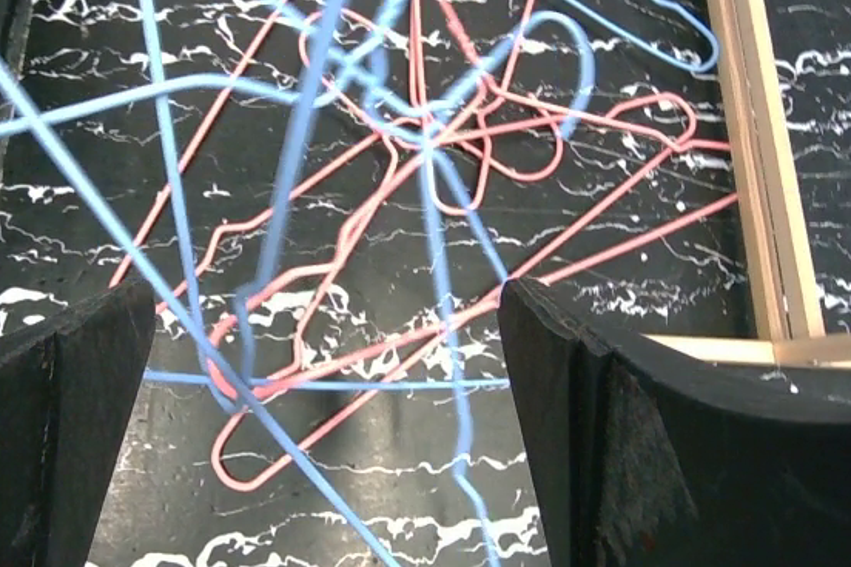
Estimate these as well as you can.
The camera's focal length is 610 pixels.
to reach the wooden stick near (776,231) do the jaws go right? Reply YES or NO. YES.
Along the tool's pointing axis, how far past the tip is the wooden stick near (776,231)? Around 151mm.
